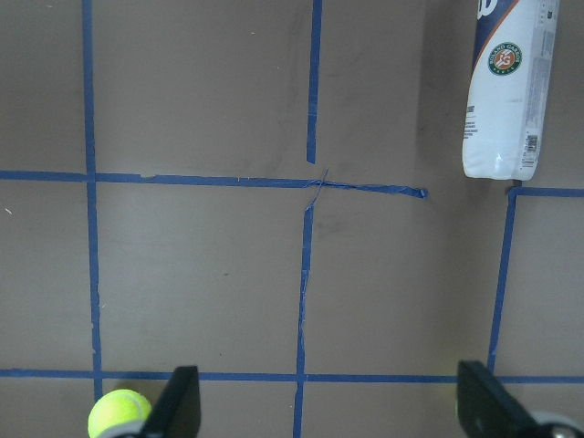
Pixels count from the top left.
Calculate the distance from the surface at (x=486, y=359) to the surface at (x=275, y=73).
~42.8 cm.
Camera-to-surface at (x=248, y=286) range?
~49.9 cm.
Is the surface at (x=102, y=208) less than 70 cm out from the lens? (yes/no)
Yes.
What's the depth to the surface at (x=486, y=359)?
~52.6 cm.
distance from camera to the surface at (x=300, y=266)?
~49.7 cm.
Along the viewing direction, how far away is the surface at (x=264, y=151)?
~47.3 cm.
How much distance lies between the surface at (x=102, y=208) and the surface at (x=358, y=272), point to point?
~30.2 cm.
